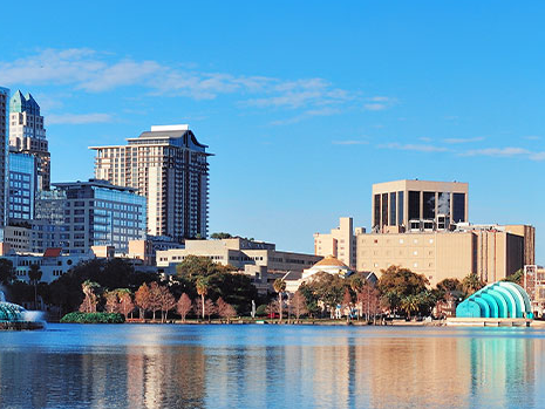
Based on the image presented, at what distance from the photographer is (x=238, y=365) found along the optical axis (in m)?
78.9

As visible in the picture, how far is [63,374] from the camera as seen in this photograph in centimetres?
6828

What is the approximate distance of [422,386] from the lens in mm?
59619

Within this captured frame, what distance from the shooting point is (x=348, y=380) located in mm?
63454

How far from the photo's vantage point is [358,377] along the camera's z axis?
215 feet

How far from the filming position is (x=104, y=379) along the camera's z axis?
64.1 meters

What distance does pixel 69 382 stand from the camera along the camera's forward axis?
61.6 m

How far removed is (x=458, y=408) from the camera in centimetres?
4719
